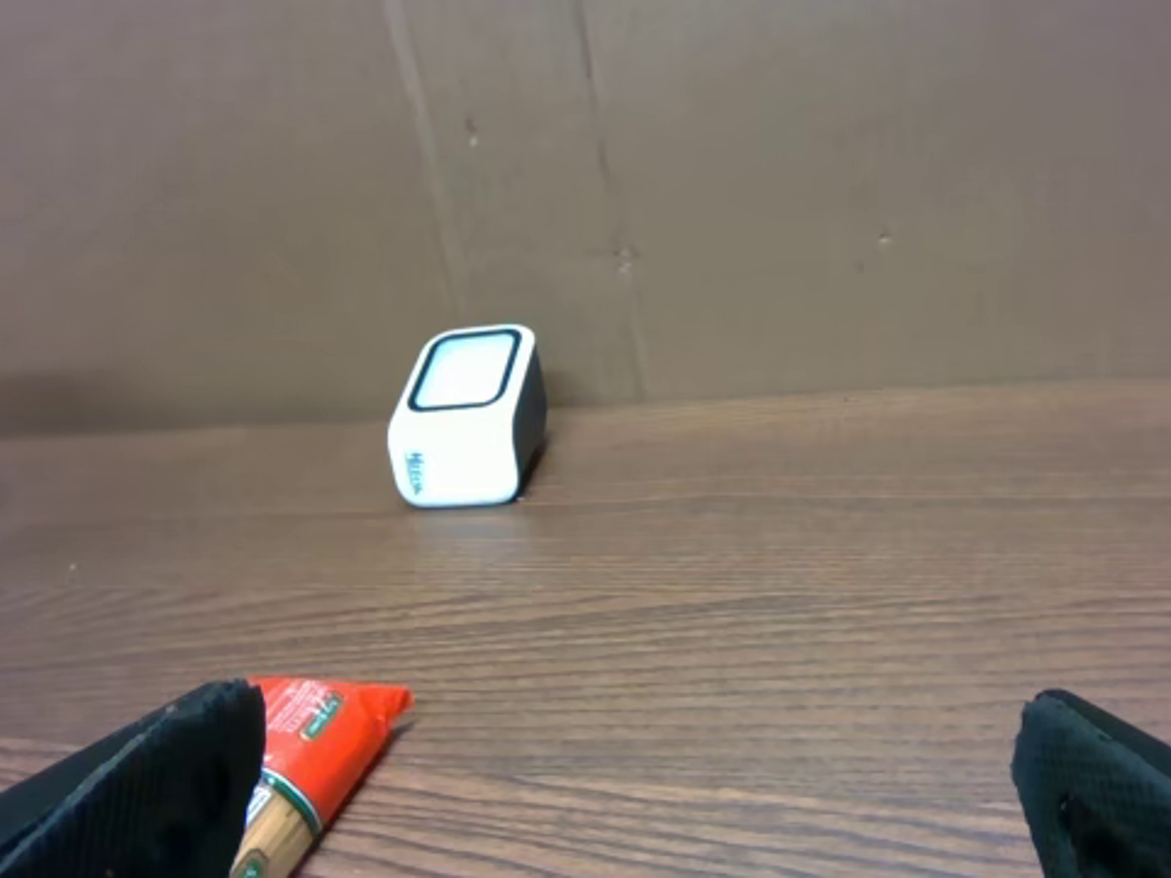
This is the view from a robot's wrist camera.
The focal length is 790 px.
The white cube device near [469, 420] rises 86 mm from the work surface.
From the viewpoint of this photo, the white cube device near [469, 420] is 518 mm away.
